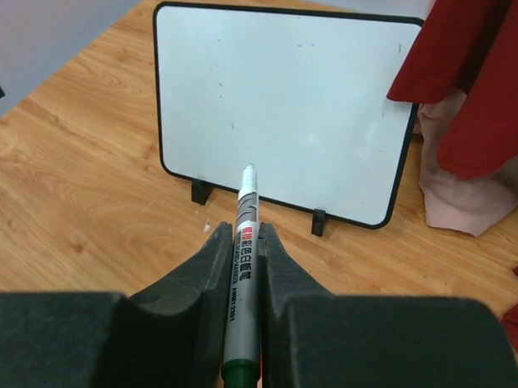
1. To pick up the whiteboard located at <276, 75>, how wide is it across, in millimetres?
Looks like 203 millimetres.
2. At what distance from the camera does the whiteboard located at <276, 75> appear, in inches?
That's 14.6 inches.
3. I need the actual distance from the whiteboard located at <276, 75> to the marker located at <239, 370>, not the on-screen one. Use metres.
About 0.327 metres.
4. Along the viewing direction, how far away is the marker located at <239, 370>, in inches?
The camera is 3.4 inches from the marker located at <239, 370>.
